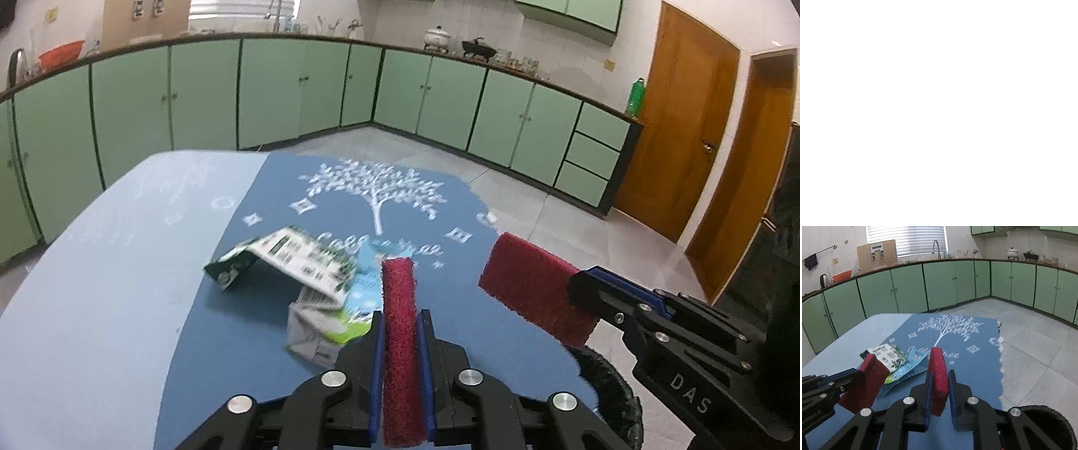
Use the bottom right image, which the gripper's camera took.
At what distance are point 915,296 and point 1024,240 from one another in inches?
90.02

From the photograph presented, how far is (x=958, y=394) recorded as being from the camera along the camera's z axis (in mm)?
88

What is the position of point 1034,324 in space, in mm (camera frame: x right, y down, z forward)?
(1157, -174, 1430)

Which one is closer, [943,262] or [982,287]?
[943,262]

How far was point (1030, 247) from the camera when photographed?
5.654 feet

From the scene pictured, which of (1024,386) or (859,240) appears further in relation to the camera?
(859,240)

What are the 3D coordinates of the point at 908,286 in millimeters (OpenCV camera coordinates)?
(-404, -673, 1683)

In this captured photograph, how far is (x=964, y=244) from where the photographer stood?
2342 mm

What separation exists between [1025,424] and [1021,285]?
7.747 ft

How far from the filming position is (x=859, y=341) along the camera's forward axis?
42.1 centimetres

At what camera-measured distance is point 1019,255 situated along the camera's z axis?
2010 mm

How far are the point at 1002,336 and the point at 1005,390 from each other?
67.3cm

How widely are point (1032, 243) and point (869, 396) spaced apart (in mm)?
2920

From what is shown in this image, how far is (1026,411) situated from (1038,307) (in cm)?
197.2

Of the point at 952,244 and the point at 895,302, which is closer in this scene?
the point at 895,302

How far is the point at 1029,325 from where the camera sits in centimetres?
142.4

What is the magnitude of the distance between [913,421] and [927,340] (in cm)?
31.7

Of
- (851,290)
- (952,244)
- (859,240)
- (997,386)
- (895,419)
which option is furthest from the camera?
(952,244)

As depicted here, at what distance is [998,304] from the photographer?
2.137 meters

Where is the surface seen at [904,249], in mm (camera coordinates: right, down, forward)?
(-565, -1430, 1874)

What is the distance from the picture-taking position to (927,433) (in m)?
0.163

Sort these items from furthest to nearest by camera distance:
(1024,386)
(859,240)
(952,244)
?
(952,244) > (859,240) > (1024,386)

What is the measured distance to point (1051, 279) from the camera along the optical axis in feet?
4.396
